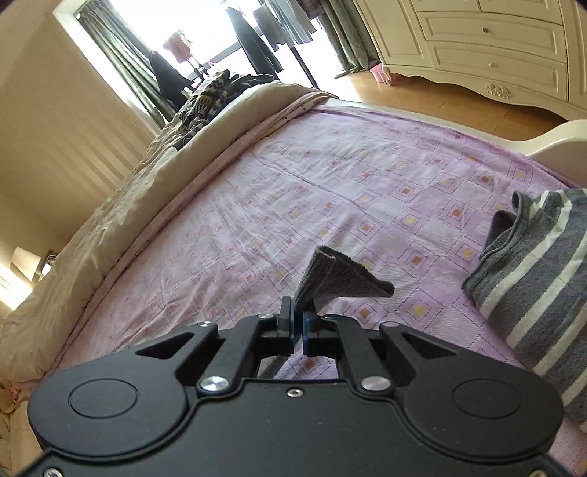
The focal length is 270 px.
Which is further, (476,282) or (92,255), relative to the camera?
(92,255)

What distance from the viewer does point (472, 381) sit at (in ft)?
0.165

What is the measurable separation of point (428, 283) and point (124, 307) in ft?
2.206

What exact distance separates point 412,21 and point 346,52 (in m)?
1.055

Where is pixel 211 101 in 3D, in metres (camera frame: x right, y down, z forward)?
(-0.317, -0.511, 0.886)

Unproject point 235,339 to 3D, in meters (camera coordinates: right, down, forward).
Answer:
(-0.019, 0.031, 0.079)

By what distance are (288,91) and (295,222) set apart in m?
0.520

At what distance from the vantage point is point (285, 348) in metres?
0.095

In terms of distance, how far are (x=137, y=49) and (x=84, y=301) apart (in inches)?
84.49

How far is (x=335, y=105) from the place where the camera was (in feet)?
2.145

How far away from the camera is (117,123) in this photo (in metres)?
1.591

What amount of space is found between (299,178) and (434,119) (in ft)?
0.936

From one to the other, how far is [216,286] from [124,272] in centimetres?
46.8

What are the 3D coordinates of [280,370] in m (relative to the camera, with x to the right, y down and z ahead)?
(-0.019, 0.147, 0.285)

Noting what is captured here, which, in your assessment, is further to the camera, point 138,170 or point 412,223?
point 138,170

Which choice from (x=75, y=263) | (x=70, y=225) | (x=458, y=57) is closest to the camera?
(x=75, y=263)

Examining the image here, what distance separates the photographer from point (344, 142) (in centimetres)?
50.3

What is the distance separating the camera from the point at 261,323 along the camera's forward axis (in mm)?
97

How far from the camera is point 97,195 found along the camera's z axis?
189.4 centimetres

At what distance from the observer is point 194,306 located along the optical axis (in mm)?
428

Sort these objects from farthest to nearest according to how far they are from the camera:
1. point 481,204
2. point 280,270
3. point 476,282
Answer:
point 280,270 > point 481,204 > point 476,282

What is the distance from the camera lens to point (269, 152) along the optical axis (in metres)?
0.639

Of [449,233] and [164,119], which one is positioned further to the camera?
[164,119]
